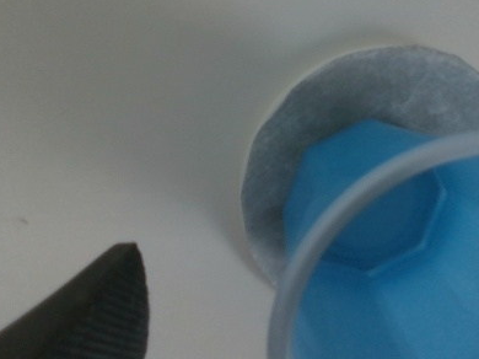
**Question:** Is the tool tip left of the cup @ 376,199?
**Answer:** yes

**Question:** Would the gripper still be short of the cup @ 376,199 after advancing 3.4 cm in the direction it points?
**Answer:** yes

